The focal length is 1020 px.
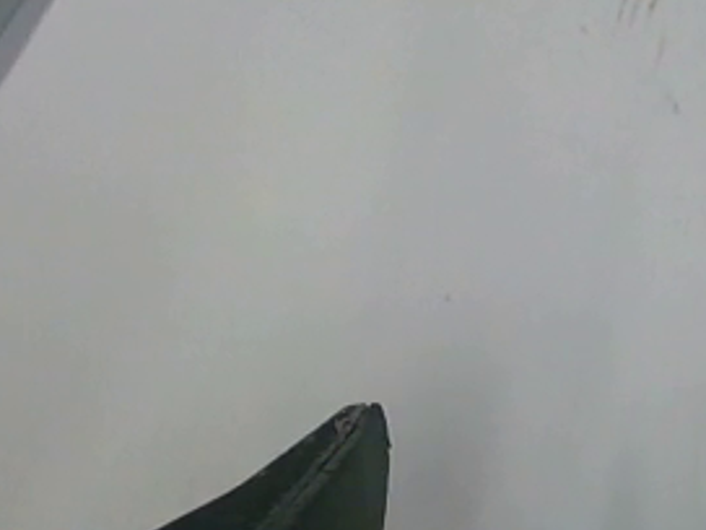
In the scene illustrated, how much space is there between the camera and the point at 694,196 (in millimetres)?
263

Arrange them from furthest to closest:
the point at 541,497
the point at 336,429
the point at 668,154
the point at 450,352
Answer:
the point at 668,154
the point at 450,352
the point at 541,497
the point at 336,429

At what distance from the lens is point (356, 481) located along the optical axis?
0.420ft

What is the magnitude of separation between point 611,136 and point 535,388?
79 millimetres

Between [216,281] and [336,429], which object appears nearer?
[336,429]

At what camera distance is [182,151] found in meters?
0.288

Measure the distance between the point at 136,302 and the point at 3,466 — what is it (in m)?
0.048

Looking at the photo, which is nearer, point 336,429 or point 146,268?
point 336,429

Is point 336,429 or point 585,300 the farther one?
point 585,300

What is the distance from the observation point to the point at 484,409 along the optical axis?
9.45 inches

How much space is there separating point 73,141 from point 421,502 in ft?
0.461

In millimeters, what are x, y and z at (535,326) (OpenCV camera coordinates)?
(46, 15, 249)

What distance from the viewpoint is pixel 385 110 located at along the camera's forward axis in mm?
289

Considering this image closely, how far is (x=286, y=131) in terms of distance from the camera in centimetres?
28.8

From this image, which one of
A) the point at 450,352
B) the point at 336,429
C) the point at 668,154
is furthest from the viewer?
the point at 668,154

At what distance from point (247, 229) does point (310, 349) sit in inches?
1.55

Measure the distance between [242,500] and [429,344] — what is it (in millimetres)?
146

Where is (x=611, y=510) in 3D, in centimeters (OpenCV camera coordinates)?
(5.9, 5.6, 22.4)

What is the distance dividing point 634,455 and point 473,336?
0.049m

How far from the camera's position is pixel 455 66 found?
0.964 feet

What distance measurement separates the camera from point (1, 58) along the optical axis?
31.6cm

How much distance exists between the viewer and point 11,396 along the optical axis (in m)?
0.257

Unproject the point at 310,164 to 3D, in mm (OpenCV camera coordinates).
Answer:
(-10, -27, 282)
